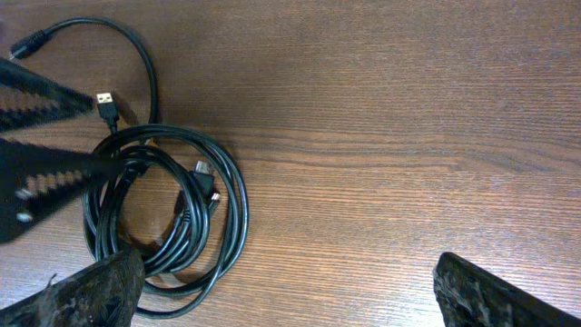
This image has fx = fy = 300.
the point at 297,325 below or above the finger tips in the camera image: below
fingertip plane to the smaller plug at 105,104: 197 mm
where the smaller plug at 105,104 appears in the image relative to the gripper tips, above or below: above
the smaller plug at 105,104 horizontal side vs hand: left
